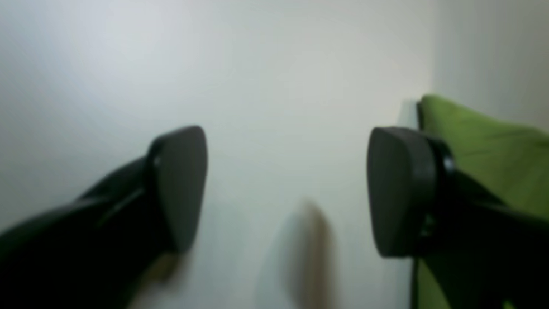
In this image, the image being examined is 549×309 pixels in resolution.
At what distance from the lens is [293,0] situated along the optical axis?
0.600 feet

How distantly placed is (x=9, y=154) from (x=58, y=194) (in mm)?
22

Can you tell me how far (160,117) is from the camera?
13.9 cm

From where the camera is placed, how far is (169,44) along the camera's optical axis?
14.8 centimetres

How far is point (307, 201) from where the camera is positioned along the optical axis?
0.526 feet

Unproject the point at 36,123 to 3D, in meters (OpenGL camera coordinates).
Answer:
(-0.092, 0.012, -0.122)

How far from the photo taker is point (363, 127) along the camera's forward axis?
0.18 m

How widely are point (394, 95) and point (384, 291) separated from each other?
12.4 cm

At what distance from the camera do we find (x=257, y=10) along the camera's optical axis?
0.563 feet

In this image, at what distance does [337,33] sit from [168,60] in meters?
0.10

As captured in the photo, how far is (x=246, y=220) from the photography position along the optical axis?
14.5 centimetres

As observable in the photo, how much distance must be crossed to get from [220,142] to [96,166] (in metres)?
0.05

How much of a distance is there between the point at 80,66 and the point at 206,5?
6.7cm

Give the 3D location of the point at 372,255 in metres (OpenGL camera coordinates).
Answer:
(0.057, -0.058, -0.170)

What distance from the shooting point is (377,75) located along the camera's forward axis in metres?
0.20

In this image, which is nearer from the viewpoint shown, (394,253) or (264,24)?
(394,253)

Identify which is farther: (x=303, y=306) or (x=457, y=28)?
(x=457, y=28)

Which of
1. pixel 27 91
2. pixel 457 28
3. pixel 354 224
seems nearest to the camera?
pixel 27 91

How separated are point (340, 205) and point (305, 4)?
0.398 ft

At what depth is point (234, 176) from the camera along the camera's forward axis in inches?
5.79

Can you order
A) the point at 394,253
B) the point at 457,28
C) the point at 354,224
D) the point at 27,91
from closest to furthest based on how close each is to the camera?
the point at 394,253 → the point at 27,91 → the point at 354,224 → the point at 457,28

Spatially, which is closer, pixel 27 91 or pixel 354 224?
pixel 27 91

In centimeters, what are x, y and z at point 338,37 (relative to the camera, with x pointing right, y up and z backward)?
(4.0, 7.3, -19.1)
